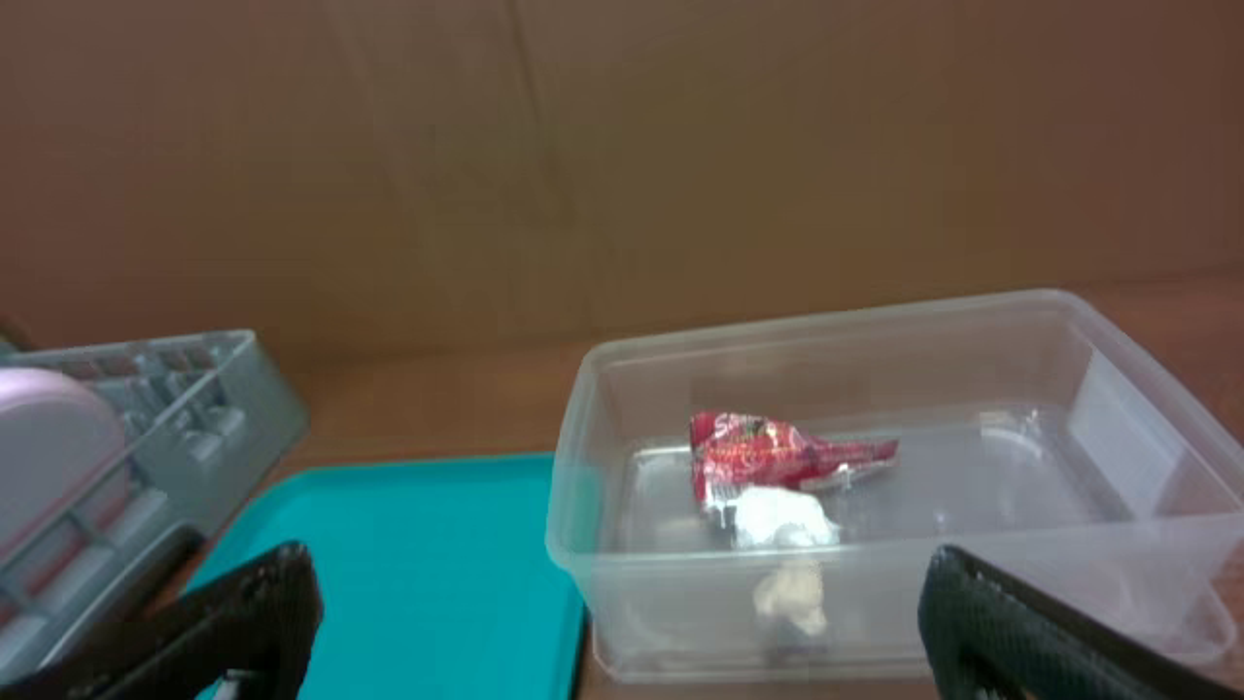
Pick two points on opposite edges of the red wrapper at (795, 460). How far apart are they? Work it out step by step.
Real size ≈ 13.4 cm
Opposite edges: (692, 460), (895, 460)
Apparent size = 895 - 692 = 203 px
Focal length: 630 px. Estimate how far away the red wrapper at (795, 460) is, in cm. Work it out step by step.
Distance from the camera = focal length × real size / apparent size = 630 × 13.4 / 203 = 41.6 cm
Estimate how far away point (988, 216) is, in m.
0.534
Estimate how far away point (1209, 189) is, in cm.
50.2
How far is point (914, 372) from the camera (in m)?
0.429
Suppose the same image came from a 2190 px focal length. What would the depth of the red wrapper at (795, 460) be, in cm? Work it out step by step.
Distance from the camera = focal length × real size / apparent size = 2190 × 13.4 / 203 = 144.6 cm
